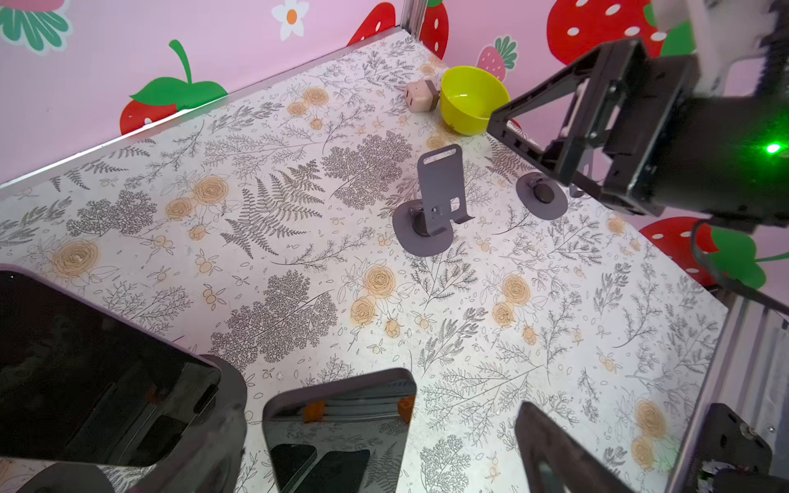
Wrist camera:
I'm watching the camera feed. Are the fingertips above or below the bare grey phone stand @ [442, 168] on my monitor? Below
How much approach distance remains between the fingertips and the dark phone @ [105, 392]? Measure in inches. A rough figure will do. Approx. 2in
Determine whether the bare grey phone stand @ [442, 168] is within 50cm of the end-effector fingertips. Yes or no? Yes
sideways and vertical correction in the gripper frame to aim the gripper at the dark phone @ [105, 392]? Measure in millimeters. Left 161mm, then down 50mm
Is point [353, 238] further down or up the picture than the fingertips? Up
